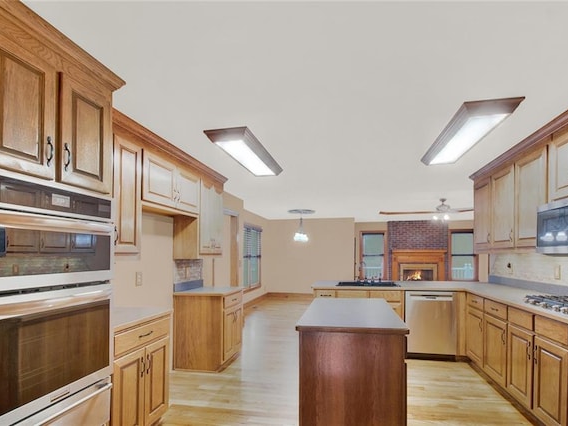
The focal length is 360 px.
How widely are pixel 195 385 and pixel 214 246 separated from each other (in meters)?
1.52

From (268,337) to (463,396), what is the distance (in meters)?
2.83

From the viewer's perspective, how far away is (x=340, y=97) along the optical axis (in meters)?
2.14

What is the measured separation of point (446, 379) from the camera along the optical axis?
3.66 metres

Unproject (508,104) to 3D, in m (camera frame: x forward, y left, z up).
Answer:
(2.18, -1.38, 0.67)

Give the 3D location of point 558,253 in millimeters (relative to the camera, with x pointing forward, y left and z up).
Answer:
(2620, -2029, -299)

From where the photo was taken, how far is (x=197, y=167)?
378 cm

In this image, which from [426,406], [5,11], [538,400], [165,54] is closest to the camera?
[5,11]

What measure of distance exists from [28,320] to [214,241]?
291 centimetres

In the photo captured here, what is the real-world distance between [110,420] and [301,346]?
1.20 meters

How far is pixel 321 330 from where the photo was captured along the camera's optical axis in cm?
222

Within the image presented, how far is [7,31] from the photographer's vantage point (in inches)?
53.9

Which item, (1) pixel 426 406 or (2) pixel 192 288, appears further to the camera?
(2) pixel 192 288

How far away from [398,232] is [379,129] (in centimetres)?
793

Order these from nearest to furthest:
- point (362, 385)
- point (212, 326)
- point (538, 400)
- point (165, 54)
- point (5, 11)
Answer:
point (5, 11) < point (165, 54) < point (362, 385) < point (538, 400) < point (212, 326)

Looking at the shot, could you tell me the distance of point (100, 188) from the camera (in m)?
1.90

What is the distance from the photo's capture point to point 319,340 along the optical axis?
225cm

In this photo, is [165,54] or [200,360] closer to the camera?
[165,54]

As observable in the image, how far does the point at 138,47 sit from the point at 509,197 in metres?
3.55

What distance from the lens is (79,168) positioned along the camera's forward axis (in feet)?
5.70

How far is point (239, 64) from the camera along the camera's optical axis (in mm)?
1776

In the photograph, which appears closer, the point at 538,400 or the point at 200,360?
the point at 538,400

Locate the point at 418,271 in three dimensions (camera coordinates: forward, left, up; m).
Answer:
(9.91, -3.75, -1.63)
